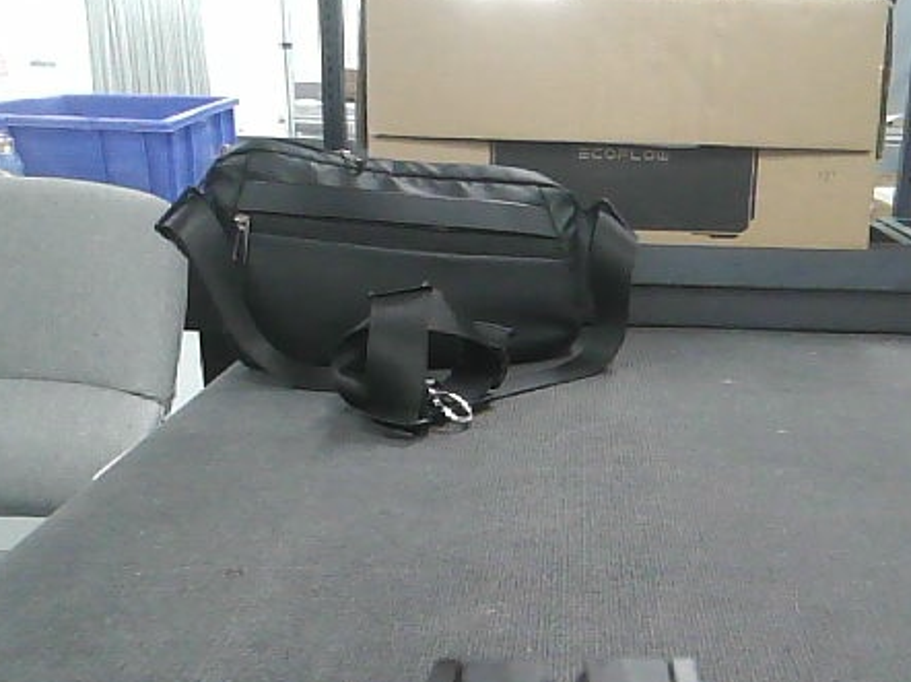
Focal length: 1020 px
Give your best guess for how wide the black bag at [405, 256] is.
Roughly 32.5 centimeters.

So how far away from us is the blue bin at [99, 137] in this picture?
Looks like 137.0 centimeters.

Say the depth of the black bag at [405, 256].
76.0 centimeters from the camera.

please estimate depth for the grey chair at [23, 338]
Somewhere near 114.8 centimeters.

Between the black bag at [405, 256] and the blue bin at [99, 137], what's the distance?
roughly 82.5 centimeters

